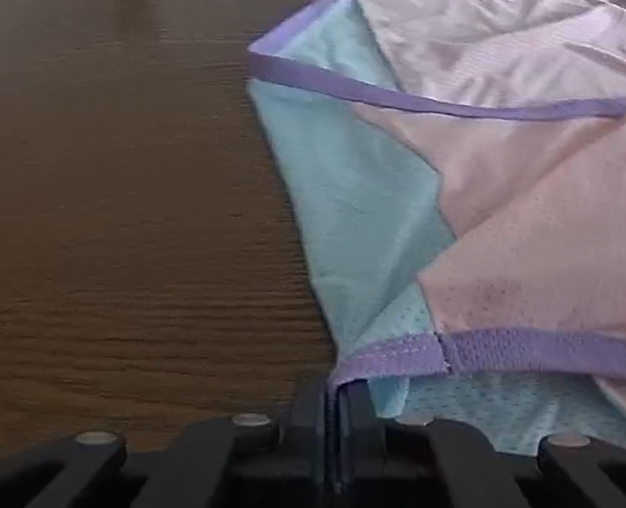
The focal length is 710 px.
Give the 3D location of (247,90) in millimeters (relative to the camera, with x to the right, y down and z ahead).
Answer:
(-30, -73, 314)

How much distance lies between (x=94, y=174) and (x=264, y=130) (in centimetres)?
7.1

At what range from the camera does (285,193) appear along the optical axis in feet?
0.838

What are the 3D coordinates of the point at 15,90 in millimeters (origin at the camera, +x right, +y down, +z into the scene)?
(-149, -80, 328)

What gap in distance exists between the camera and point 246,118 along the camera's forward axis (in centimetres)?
29.6

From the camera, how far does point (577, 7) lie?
1.253 ft

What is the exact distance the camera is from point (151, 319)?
21.1cm

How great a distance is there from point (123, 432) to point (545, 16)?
318 mm

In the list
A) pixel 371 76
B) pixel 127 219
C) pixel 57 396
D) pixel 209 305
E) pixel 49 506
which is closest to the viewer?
pixel 49 506

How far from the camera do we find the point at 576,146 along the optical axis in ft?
0.858

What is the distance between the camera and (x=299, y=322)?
0.685ft

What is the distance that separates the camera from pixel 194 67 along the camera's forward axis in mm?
336

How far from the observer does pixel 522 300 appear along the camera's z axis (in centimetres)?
19.4

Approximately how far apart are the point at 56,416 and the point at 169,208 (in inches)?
3.66

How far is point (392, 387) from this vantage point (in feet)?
0.569

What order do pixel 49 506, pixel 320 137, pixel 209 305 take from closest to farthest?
1. pixel 49 506
2. pixel 209 305
3. pixel 320 137

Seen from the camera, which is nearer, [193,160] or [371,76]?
[193,160]

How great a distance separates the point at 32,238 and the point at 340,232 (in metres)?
0.110

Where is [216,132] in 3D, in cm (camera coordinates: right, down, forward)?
(-4.0, -5.0, 28.8)

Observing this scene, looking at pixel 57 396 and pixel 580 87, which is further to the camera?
pixel 580 87

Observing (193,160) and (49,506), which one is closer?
(49,506)

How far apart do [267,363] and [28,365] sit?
71 mm

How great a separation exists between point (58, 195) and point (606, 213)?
200 mm
